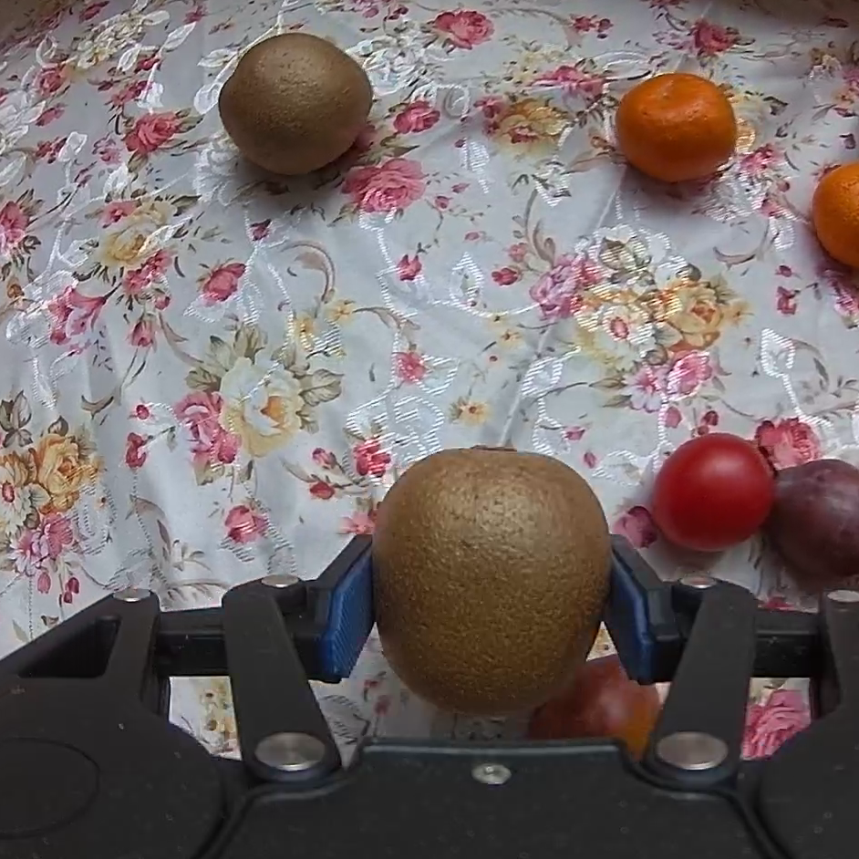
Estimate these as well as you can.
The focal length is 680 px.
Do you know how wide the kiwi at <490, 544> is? About 0.043 m.
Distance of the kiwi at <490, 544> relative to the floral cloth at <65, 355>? About 0.185 m.
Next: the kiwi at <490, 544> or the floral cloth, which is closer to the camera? The kiwi.
